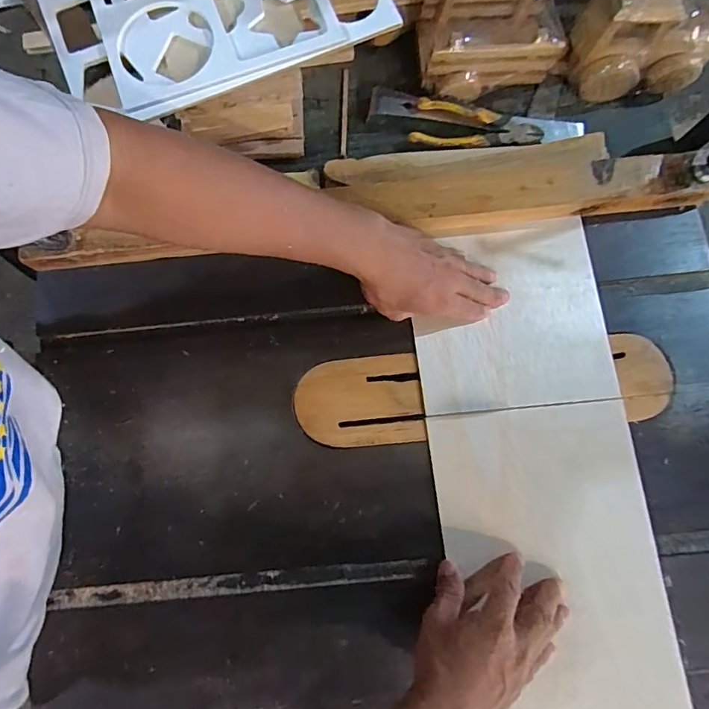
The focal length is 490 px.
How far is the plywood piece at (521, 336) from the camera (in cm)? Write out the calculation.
Edges: (414, 337), (602, 307)
Actual size: about 20.6 cm
Apparent size = sqrt((602 - 414)^2 + (337 - 307)^2) = 190 px
Depth = focal length * actual size / apparent size = 490 * 20.6 / 190 = 53.1 cm
